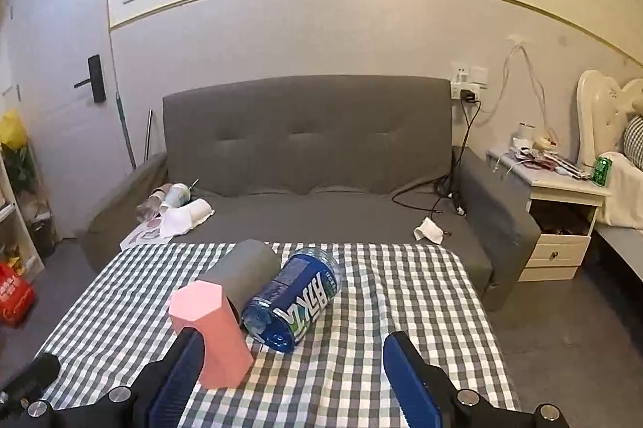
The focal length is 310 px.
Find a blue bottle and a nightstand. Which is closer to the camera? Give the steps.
Blue bottle: at (293, 299), depth ≈ 29.4 cm
Nightstand: at (556, 217), depth ≈ 96.8 cm
Compare the depths: 29.4 < 96.8
Closer: blue bottle
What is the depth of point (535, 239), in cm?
62.1
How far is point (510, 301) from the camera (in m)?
0.969
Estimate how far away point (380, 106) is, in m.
0.998
